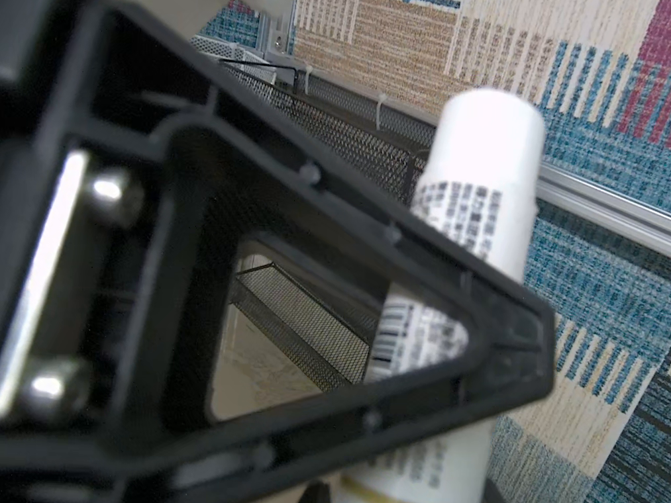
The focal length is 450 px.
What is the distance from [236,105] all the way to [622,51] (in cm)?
45.7

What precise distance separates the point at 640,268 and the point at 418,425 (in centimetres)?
44.9

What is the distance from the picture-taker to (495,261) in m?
0.076

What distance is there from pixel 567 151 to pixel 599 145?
0.031m

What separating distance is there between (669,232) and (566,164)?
123 mm

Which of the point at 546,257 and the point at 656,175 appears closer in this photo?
the point at 656,175

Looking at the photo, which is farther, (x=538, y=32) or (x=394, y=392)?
(x=538, y=32)

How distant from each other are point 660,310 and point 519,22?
312 millimetres

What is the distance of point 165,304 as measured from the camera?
0.212 feet

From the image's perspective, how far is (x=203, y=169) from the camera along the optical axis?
2.68 inches

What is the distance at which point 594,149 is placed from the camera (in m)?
0.417

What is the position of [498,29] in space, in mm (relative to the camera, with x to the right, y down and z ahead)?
(179, -227, 468)

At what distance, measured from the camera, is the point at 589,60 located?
40.7 cm

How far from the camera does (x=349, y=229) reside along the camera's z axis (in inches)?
2.55

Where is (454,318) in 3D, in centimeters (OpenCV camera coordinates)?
(2.0, 1.0, 7.2)

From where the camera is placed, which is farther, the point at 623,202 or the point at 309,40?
the point at 309,40

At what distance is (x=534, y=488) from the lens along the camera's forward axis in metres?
0.510

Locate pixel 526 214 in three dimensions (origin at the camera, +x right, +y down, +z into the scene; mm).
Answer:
(37, -7, 81)

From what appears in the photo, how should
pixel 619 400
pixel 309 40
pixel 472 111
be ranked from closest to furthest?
pixel 472 111
pixel 619 400
pixel 309 40

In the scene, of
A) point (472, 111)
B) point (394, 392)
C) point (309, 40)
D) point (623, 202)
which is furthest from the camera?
point (309, 40)

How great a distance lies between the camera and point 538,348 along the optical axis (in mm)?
68

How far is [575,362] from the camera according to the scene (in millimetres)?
462
